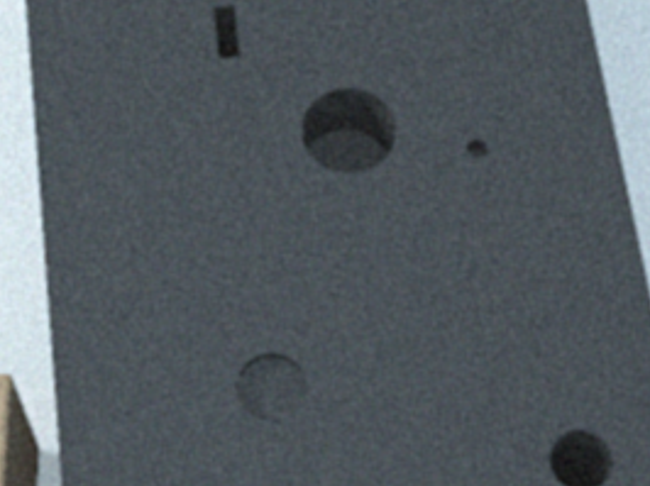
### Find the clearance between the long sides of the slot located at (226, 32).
0.2 inches.

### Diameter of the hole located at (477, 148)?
0.2 inches.

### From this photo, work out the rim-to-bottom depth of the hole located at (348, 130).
0.8 inches.

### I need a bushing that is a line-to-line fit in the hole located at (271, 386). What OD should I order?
0.6 inches.

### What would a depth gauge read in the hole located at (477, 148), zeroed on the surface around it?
0.2 inches.

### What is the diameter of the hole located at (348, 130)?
0.9 inches.

